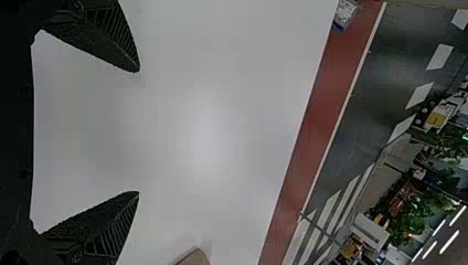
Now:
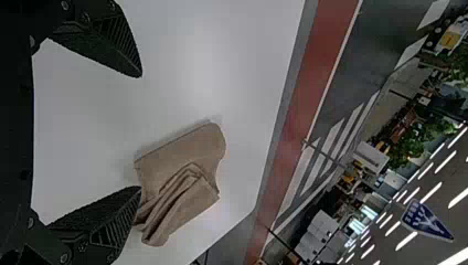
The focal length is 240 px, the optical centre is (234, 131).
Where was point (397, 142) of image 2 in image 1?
[396, 216]
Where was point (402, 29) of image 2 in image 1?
[392, 108]
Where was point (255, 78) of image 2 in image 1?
[251, 191]
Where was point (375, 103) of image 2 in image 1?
[371, 175]
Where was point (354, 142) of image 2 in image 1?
[351, 216]
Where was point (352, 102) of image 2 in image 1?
[348, 172]
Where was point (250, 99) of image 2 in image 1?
[244, 210]
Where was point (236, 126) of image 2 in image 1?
[229, 235]
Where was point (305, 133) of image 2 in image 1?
[301, 204]
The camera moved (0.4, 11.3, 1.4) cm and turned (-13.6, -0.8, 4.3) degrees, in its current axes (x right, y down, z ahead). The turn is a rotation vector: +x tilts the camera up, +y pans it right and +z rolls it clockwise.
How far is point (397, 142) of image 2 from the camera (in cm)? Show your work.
In image 1: (396, 216)
Lens distortion: small
Corrected for the turn = (396, 216) rotated by (13.6, 0.8, -4.3) degrees = (397, 145)
Disparity in y = 145 - 142 = 3 px, too small to triangulate
Estimated depth: about 934.4 cm
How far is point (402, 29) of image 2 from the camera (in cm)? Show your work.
In image 1: (392, 108)
Lens distortion: small
Corrected for the turn = (392, 108) rotated by (13.6, 0.8, -4.3) degrees = (402, 34)
Disparity in y = 34 - 29 = 5 px, too small to triangulate
Estimated depth: about 432.0 cm
